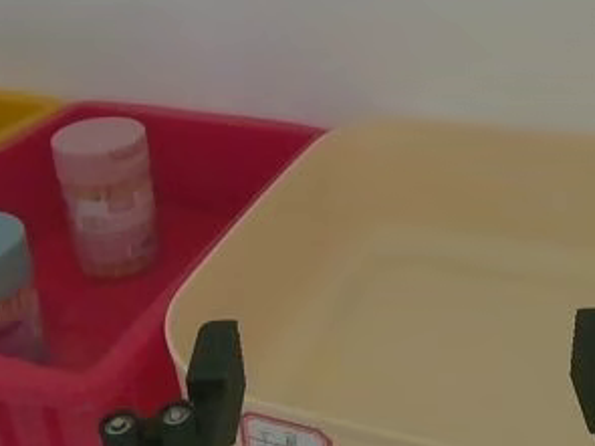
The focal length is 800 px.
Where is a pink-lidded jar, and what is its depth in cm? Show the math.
Location: (101, 154)
Edge pixels: (94, 120), (125, 274)
Size in the image = sqrt((125 - 94)**2 + (274 - 120)**2) = 157 px
Actual size ~ 8.7 cm
Depth = focal length * actual size / size in the image = 800 * 8.7 / 157 = 44.3 cm
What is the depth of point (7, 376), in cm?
27.3
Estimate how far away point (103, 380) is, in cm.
26.9
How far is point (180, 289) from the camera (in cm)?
30.7
